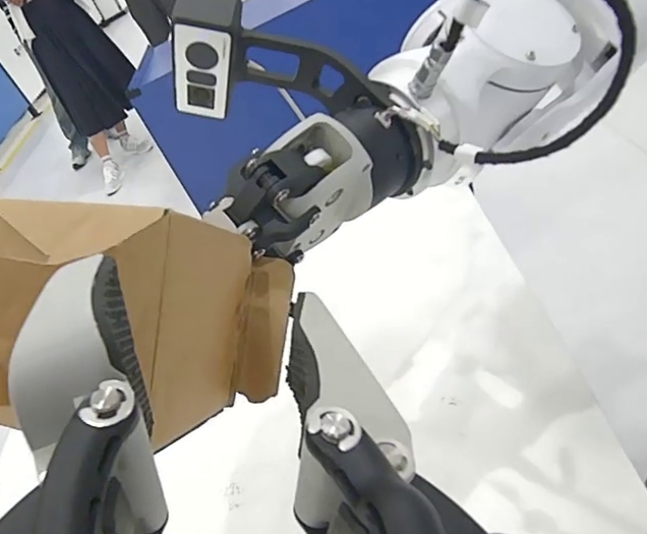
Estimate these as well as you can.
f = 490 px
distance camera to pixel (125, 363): 9.7 cm
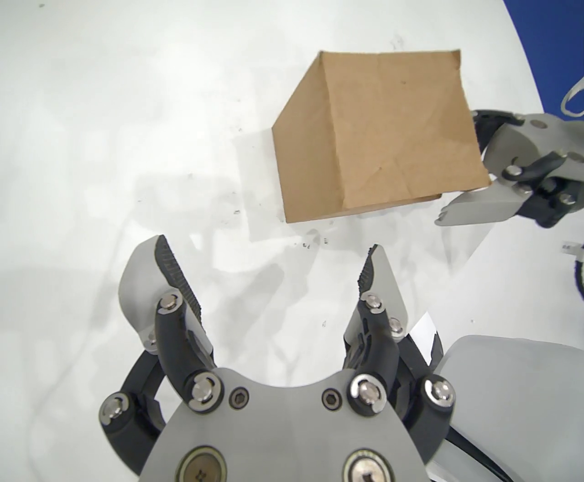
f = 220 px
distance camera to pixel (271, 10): 17.3 cm
